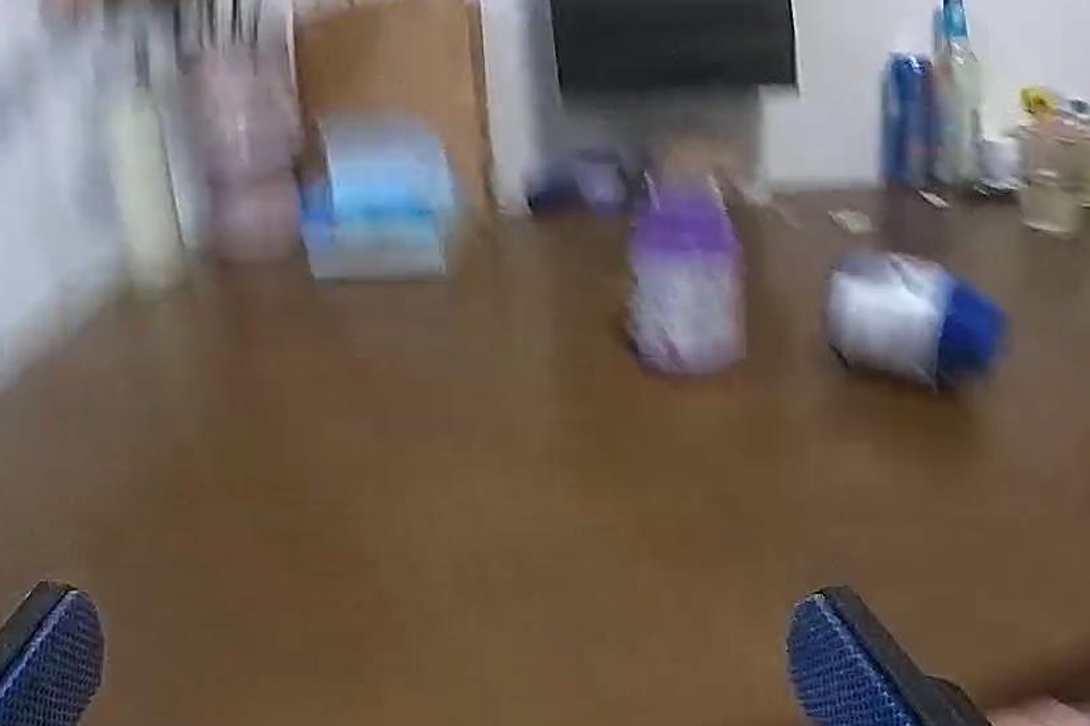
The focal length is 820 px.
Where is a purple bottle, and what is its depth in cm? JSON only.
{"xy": [686, 254], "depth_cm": 42.4}
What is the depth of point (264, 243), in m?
0.86
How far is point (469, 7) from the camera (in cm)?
79.9
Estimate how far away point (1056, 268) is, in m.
0.56
